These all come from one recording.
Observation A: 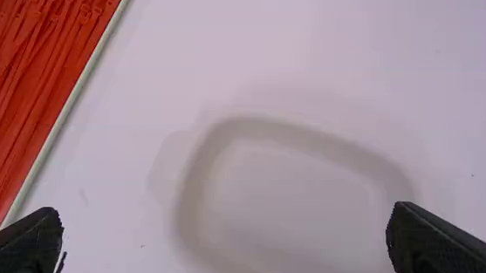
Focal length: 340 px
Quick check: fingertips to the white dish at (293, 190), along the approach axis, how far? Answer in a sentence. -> Counting only the direction the gripper points, the white dish at (293, 190) is ahead of the jaw tips by 6.6 inches.
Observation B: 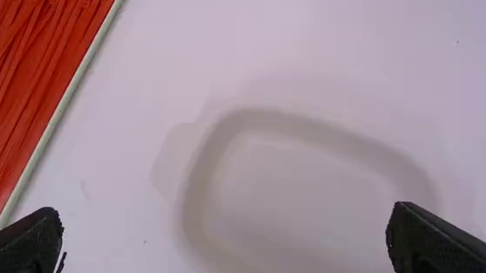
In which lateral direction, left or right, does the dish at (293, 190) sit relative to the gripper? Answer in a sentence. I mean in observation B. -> Relative to my fingers, the dish at (293, 190) is on my right.
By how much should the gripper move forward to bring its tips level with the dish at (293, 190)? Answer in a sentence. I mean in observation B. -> Depth-wise, along the approach, the dish at (293, 190) lies in front of the fingers by 6.2 inches.
